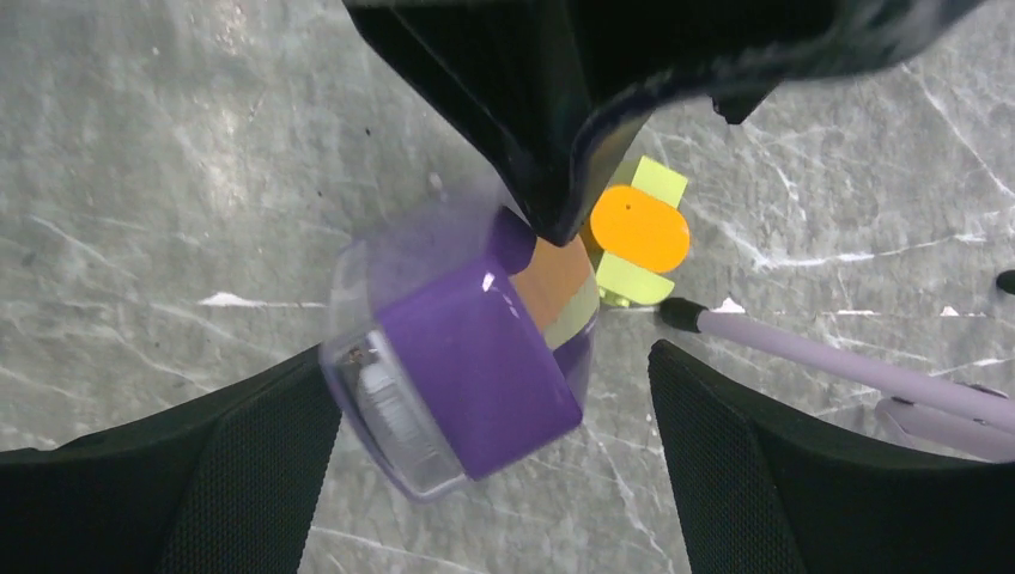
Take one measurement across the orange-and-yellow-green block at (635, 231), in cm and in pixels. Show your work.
True size ≈ 8.1 cm
Edges: (632, 161), (639, 304)
Apparent size = sqrt((639 - 632)^2 + (304 - 161)^2) = 143 px
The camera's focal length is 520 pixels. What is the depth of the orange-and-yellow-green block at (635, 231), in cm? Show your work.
Depth = focal length * true size / apparent size = 520 * 8.1 / 143 = 29.5 cm
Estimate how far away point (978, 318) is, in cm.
40.1
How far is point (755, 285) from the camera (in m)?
0.348
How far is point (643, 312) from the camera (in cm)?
32.7
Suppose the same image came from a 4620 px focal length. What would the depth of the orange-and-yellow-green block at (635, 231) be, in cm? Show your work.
Depth = focal length * true size / apparent size = 4620 * 8.1 / 143 = 261.7 cm
